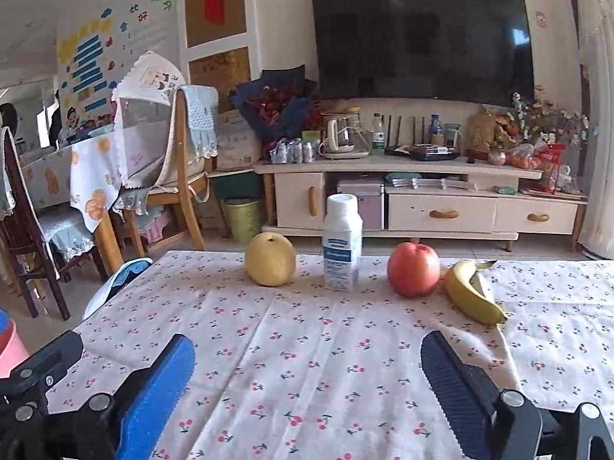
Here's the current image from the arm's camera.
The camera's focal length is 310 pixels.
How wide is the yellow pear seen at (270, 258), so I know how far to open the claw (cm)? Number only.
7.9
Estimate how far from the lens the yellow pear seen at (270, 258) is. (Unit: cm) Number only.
45.1
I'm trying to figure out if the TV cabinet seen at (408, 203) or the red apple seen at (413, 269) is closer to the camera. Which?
red apple
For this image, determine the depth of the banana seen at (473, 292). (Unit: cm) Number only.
36.1
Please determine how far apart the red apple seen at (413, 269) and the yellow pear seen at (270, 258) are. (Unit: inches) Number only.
8.1
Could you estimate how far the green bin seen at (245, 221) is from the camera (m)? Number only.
1.671
